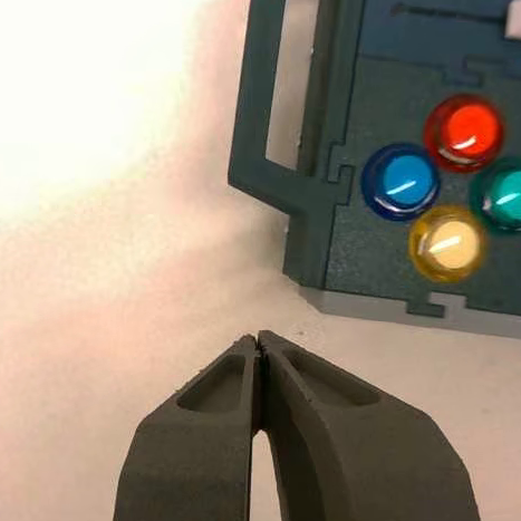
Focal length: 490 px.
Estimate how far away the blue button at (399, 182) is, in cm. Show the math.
True size ≈ 3.1 cm
Edges: (363, 182), (439, 182)
Size in the image = 439 - 363 = 76 px
Distance from the camera = focal length × true size / size in the image = 490 × 3.1 / 76 = 20.0 cm
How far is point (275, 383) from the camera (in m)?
0.112
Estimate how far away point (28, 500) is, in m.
0.306
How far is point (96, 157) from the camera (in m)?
0.291
